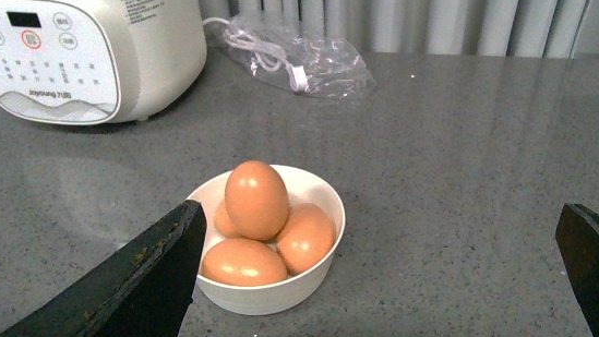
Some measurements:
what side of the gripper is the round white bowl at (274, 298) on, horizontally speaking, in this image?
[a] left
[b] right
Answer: a
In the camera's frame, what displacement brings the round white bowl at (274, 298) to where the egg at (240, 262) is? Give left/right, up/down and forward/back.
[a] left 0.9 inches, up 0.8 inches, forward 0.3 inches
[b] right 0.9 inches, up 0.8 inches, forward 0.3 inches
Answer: a
